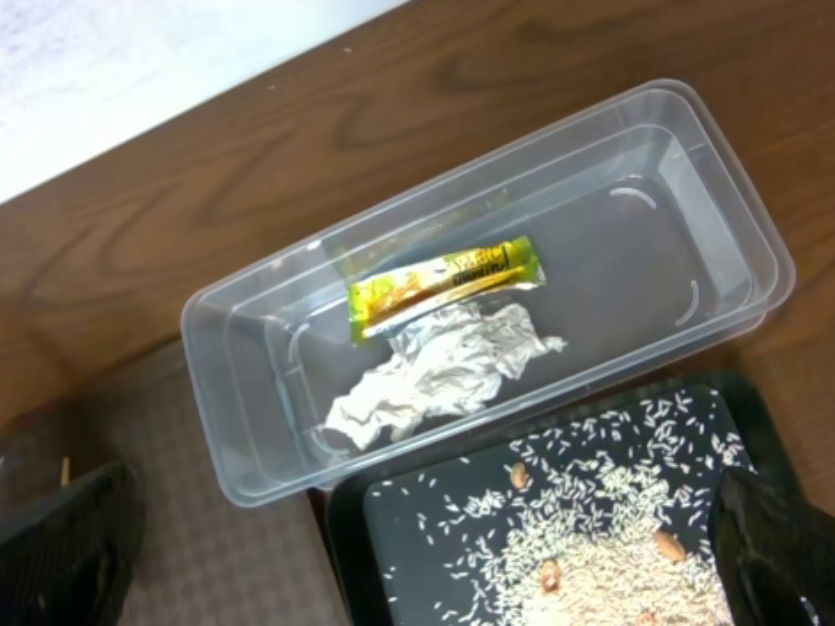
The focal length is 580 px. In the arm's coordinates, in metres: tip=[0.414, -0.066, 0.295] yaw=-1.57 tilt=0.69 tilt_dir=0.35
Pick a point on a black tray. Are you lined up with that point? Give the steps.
Black tray: at (410, 547)
Where the gripper would land, going straight down: (546, 451)
Offset right in the image ≈ -0.093 m
Offset up in the image ≈ -0.065 m
Image right, in the arm's axes = (cos(yaw), sin(yaw)) = (cos(-1.57), sin(-1.57)) = (0.001, -1.000)
Image up, in the arm's axes = (-sin(yaw), cos(yaw)) = (1.000, 0.001)
Move = offset right × image right + offset up × image up = -0.093 × (0.001, -1.000) + (-0.065) × (1.000, 0.001) = (-0.065, 0.093) m
Goal = tip + move = (0.414, -0.066) + (-0.065, 0.093) = (0.349, 0.027) m
Length of the move = √((-0.065)² + 0.093²) = 0.113 m
Lined up (within 0.02 m)? 0.113 ≥ 0.02, so no
